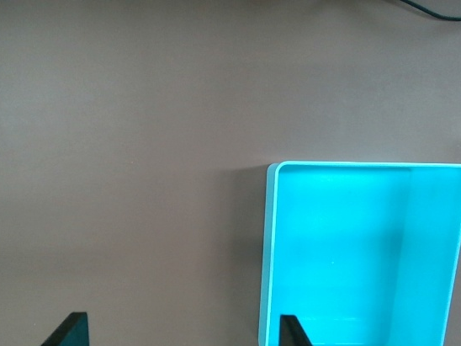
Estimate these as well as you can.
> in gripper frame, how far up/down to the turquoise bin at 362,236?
3.1 centimeters down
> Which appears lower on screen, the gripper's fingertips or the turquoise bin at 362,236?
The gripper's fingertips
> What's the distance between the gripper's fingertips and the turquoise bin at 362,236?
Around 42.5 centimeters
